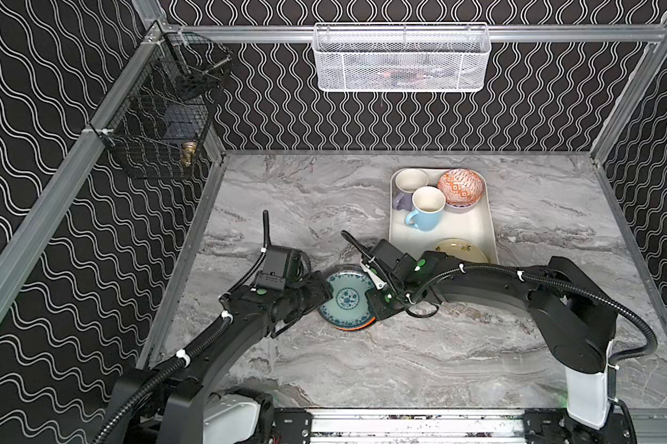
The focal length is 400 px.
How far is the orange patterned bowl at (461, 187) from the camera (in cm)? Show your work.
Endpoints: (439, 187), (483, 187)
Actual size ≈ 11.4 cm
Apparent size = 483 − 439 = 44 px
Depth = focal length × actual size / apparent size = 400 × 11.4 / 44 = 103.6 cm
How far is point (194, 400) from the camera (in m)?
0.420
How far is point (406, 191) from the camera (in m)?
1.023
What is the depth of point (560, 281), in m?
0.540
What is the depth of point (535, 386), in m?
0.818
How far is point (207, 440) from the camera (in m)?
0.507
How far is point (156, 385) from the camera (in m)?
0.446
